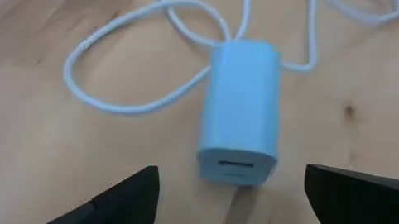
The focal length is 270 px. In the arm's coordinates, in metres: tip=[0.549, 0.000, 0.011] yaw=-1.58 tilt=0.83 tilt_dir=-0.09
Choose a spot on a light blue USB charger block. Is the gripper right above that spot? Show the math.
Light blue USB charger block: at (239, 115)
Where the gripper would land: (232, 175)
Error right in the picture ≈ 0.000 m
Error up in the picture ≈ 0.015 m
Picture right, in the arm's axes = (cos(yaw), sin(yaw)) = (cos(-1.58), sin(-1.58)) = (-0.009, -1.000)
Picture up, in the arm's axes = (-sin(yaw), cos(yaw)) = (1.000, -0.009)
Move = error right × picture right + error up × picture up = 0.000 × (-0.009, -1.000) + 0.015 × (1.000, -0.009) = (0.015, 0.000) m
Target = tip + move = (0.549, 0.000) + (0.015, 0.000) = (0.564, 0.000) m
Length of the move = √(0.015² + 0.000²) = 0.015 m
Lined up (within 0.02 m)? 0.015 < 0.02, so yes
